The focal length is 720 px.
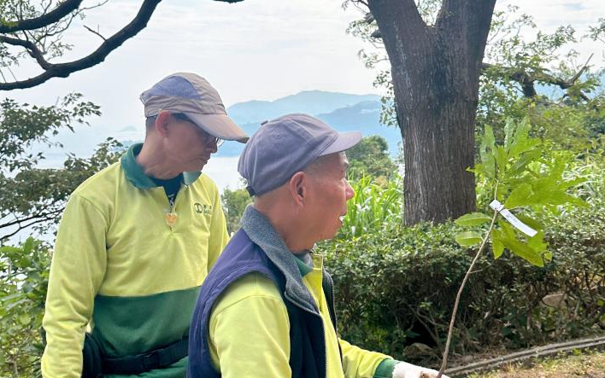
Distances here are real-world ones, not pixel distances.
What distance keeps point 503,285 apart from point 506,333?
413 mm

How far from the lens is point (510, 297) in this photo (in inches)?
222

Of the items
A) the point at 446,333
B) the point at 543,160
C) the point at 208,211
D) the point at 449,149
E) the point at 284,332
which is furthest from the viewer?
the point at 449,149

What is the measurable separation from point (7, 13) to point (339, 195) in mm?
7059

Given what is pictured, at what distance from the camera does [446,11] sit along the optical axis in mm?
7568

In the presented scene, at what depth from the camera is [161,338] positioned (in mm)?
2397

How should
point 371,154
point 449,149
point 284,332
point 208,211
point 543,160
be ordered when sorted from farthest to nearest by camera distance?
point 371,154, point 449,149, point 208,211, point 543,160, point 284,332

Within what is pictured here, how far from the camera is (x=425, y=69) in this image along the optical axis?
724cm

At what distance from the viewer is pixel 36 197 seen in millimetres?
5617

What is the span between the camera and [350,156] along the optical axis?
16384mm

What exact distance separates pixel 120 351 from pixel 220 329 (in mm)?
1057

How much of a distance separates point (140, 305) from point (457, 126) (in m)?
5.38

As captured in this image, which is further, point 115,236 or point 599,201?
point 599,201

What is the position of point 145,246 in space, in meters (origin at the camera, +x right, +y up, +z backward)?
(-0.51, -0.19, -2.38)

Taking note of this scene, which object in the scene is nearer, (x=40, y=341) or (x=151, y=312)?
(x=151, y=312)

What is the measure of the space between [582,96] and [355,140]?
9.67m

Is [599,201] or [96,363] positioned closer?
[96,363]

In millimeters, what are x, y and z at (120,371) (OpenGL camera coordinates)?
(-599, -604, -2403)

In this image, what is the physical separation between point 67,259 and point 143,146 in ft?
1.53

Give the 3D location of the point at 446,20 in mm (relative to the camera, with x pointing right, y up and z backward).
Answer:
(1502, 1765, -7502)

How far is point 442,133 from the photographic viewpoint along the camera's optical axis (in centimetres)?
721

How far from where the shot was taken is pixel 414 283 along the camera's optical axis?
5.53 metres

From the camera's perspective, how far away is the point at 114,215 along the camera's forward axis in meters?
2.38
